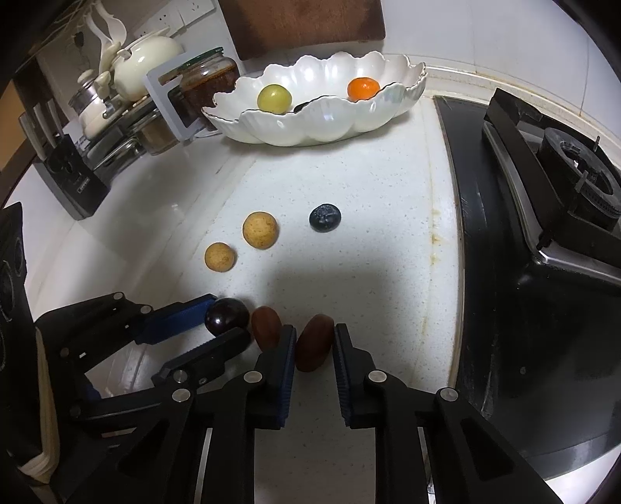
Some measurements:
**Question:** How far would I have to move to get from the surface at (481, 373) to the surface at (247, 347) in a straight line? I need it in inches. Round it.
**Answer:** Approximately 5 inches.

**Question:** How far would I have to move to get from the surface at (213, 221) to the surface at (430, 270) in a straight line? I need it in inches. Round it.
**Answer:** Approximately 7 inches.

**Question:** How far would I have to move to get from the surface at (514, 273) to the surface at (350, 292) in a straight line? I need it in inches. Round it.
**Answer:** Approximately 4 inches.

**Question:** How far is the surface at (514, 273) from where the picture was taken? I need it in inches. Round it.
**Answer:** Approximately 5 inches.

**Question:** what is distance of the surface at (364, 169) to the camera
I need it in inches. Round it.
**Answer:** Approximately 8 inches.

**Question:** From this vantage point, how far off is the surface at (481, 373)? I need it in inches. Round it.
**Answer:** Approximately 4 inches.

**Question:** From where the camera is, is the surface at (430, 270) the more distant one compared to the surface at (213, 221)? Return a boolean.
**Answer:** False

